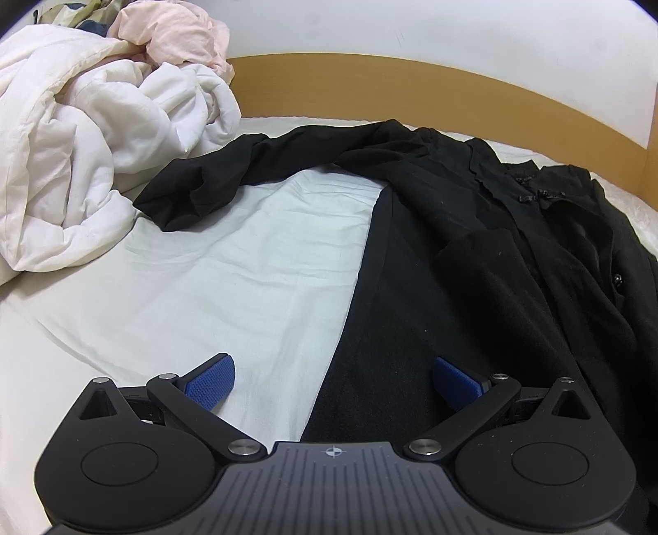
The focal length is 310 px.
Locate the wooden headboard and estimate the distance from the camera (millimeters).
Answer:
(411,86), 749 millimeters

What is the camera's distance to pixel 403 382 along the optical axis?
138mm

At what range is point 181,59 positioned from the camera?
1.107 feet

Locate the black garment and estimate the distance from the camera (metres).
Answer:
[472,255], 0.181 metres

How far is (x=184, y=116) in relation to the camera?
0.33 metres

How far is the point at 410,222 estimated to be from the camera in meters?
0.27

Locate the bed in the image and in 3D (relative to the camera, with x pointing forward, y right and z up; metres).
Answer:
(214, 280), at (0.203, -0.081, 0.000)

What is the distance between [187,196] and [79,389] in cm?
19.4

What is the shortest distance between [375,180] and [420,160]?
0.06 metres

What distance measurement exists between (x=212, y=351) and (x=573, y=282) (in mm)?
246

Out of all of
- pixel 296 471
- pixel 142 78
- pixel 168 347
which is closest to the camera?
pixel 296 471

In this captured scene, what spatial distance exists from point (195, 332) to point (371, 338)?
0.10 meters

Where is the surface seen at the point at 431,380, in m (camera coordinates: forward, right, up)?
(0.139, 0.049, -0.049)

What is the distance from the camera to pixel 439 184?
32.2cm

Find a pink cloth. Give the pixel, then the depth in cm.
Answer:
(177, 37), 31.5 cm

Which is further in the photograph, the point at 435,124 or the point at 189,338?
the point at 435,124

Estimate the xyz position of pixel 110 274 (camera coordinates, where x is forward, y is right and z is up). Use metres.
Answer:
(0.203, -0.180, 0.005)

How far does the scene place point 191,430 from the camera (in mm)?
65

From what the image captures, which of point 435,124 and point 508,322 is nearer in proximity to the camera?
point 508,322

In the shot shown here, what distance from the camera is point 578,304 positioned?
0.552 feet

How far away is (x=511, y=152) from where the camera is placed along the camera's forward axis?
27.57 inches
